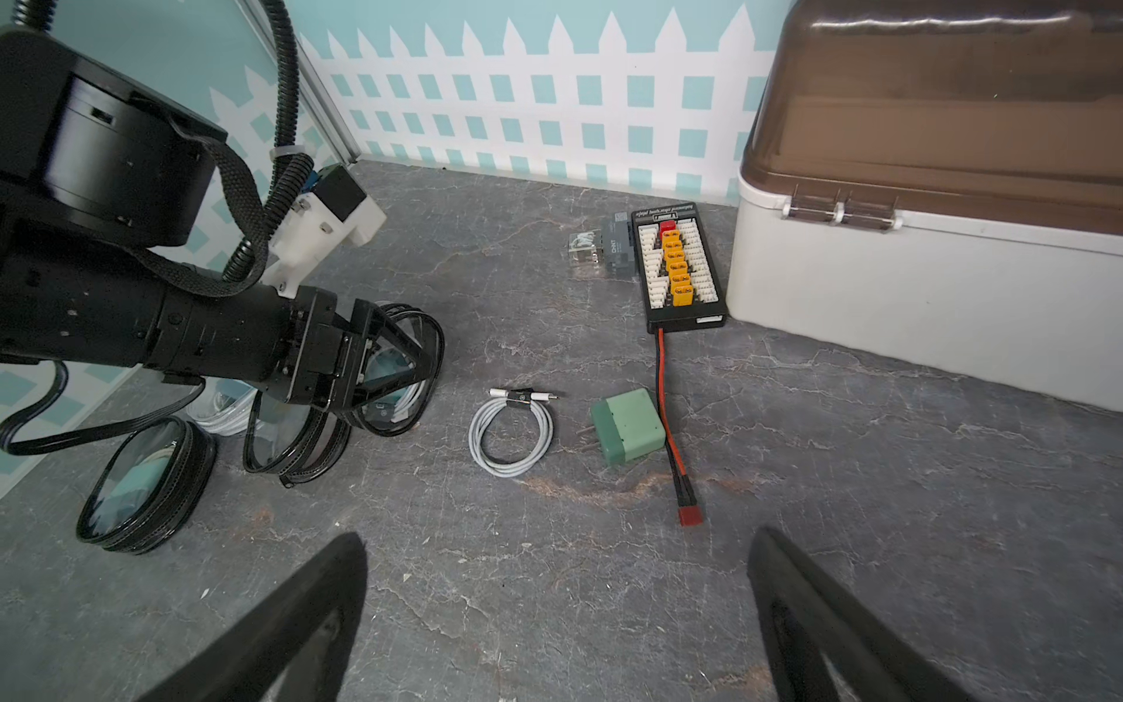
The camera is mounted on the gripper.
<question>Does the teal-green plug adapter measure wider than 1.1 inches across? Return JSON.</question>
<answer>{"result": true}</answer>
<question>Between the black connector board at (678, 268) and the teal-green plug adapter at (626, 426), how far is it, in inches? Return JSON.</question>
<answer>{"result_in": 6.1}</answer>
